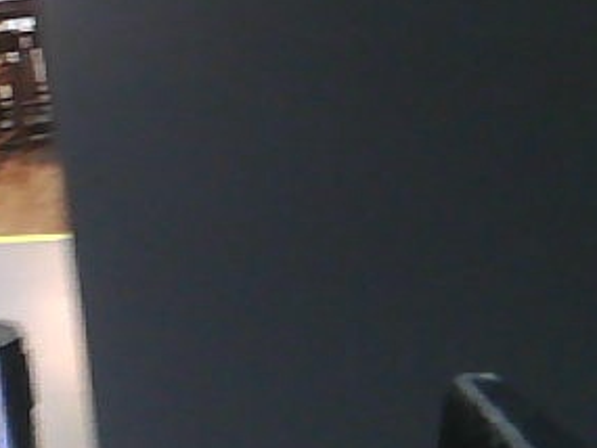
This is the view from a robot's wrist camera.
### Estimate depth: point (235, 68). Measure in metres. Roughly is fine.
about 0.38 metres

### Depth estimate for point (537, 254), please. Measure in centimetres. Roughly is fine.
about 41 centimetres

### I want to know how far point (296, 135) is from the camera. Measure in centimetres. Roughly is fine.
about 38 centimetres

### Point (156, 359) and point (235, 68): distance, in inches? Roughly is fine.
about 5 inches

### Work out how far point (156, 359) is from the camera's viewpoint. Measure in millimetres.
about 418 millimetres

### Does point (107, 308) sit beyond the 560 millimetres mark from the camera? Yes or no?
no

